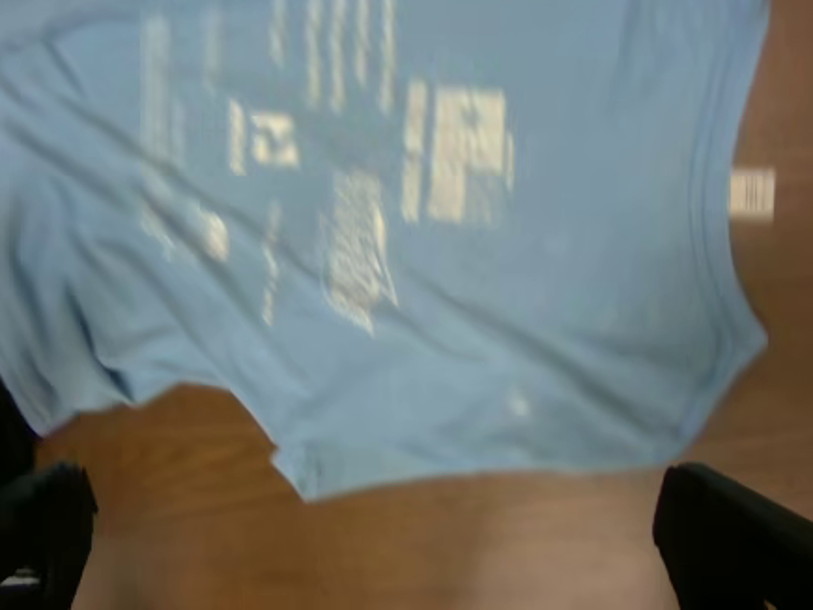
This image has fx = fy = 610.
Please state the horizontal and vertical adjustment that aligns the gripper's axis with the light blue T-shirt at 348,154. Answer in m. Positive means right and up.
-0.022, -0.040
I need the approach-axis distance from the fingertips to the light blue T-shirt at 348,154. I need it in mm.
384
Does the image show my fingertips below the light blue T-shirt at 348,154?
yes
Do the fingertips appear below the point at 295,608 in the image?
no
